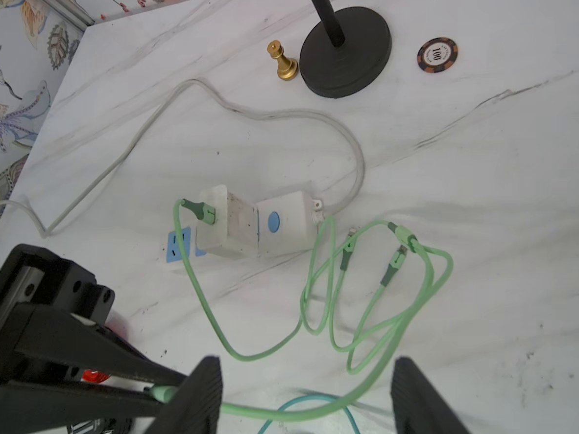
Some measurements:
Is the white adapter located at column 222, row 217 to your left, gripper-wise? Yes.
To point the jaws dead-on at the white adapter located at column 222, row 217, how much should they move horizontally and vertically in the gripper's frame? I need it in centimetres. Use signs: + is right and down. [-7.5, 5.8]
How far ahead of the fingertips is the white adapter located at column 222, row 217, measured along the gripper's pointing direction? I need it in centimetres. 18.7
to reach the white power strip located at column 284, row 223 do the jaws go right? No.
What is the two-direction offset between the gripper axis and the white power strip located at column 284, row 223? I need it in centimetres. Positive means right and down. [-2.3, 8.1]
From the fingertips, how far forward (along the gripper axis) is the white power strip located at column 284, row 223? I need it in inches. 8.5
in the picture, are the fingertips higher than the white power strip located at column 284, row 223 No.
